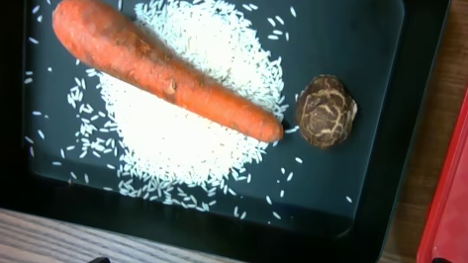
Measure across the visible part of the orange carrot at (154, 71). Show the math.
True span ≈ 13.0 cm
Edges: (57, 7), (253, 138)
Apparent span = √((253 − 57)² + (138 − 7)²) = 236 px
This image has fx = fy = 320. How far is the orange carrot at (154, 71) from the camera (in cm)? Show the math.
Distance from the camera = focal length × true span / apparent span = 320 × 13.0 / 236 = 17.6 cm
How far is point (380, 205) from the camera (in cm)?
19.3
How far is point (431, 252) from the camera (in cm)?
22.0
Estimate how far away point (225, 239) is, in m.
0.21
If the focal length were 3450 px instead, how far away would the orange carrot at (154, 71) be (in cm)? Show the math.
Distance from the camera = focal length × true span / apparent span = 3450 × 13.0 / 236 = 190.0 cm
